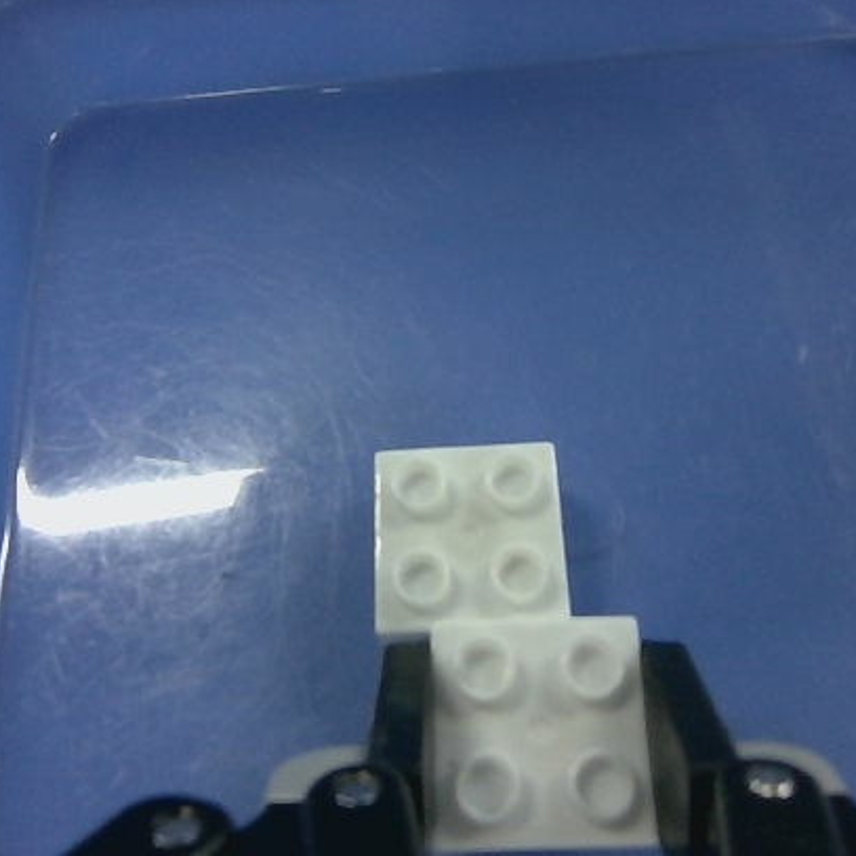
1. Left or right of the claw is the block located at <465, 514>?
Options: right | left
left
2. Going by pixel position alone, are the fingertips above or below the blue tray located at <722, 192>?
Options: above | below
below
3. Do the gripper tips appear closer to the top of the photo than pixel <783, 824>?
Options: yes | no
yes
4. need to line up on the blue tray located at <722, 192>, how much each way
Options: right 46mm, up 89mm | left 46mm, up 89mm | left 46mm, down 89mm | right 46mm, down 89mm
right 46mm, up 89mm
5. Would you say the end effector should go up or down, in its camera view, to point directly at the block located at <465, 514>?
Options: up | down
up
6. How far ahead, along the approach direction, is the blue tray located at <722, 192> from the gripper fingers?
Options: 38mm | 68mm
68mm
